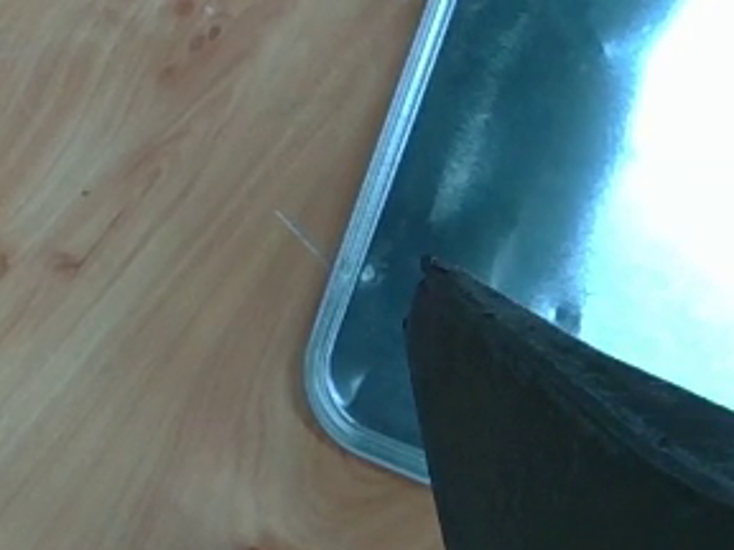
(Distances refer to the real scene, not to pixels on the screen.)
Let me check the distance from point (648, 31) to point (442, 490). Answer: 183 mm
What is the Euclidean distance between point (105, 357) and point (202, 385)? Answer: 28 mm
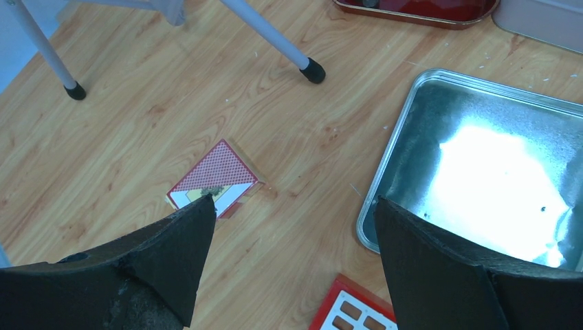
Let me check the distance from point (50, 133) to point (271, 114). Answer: 328 mm
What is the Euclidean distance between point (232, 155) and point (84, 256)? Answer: 242 mm
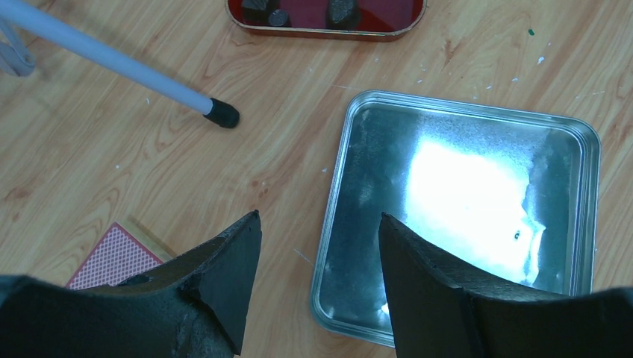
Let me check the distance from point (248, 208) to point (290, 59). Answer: 134 mm
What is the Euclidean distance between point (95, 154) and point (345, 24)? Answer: 248 mm
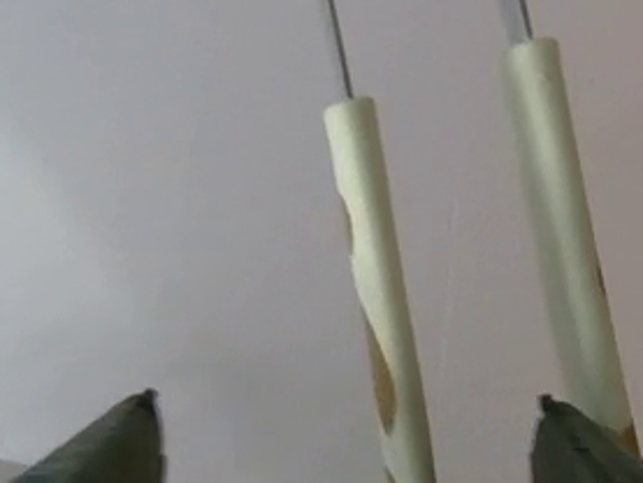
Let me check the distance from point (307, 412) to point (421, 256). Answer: 120 mm
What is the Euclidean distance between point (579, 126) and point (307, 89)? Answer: 175 mm
